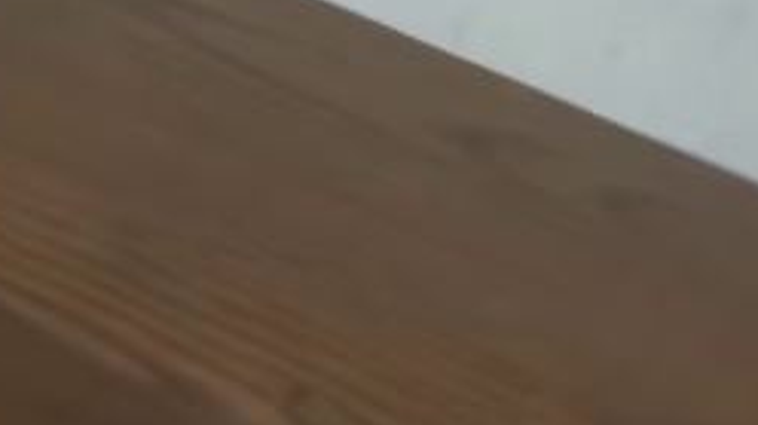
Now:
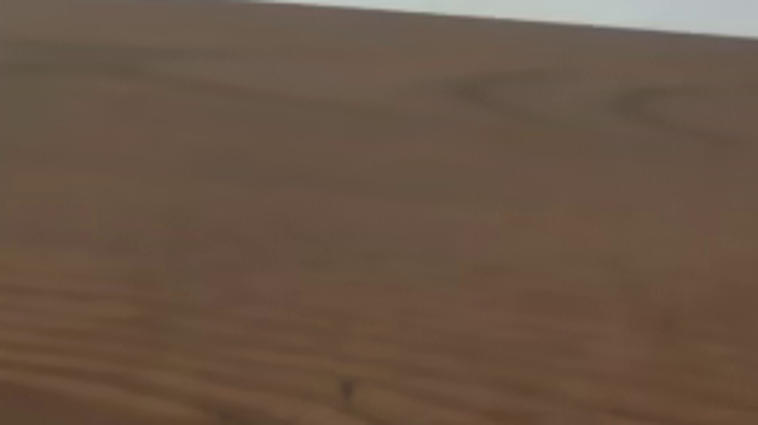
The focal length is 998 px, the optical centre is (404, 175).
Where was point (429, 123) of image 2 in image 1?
[428, 161]
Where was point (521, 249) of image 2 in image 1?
[487, 310]
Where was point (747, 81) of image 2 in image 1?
[730, 217]
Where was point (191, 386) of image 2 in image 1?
[141, 344]
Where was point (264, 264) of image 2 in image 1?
[240, 246]
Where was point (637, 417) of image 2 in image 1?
out of view
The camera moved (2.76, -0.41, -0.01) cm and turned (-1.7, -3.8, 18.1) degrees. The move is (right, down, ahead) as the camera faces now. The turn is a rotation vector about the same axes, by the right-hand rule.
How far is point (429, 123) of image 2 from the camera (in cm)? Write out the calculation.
Match in image 1: (428, 161)
Lens distortion: small
With the camera's turn undone = (428, 161) rotated by (1.7, 3.8, -18.1) degrees = (483, 115)
Shift in x = 483 - 429 = 54 px
Pixels from centre = 483 - 404 = 79 px
Depth = (focal length × move right - pixels from centre × move ahead) / shift = (998 × 2.76 - 79 × (-0.01)) / 54 = (2754.48 - (-0.79)) / 54 = 2755.27 / 54 = 51.0 cm
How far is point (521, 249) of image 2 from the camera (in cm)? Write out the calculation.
Match in image 1: (487, 310)
Lens distortion: small
With the camera's turn undone = (487, 310) rotated by (1.7, 3.8, -18.1) degrees = (586, 238)
Shift in x = 586 - 521 = 65 px
Pixels from centre = 586 - 404 = 182 px
Depth = (focal length × move right - pixels from centre × move ahead) / shift = (998 × 2.76 - 182 × (-0.01)) / 65 = (2754.48 - (-1.82)) / 65 = 2756.3 / 65 = 42.4 cm
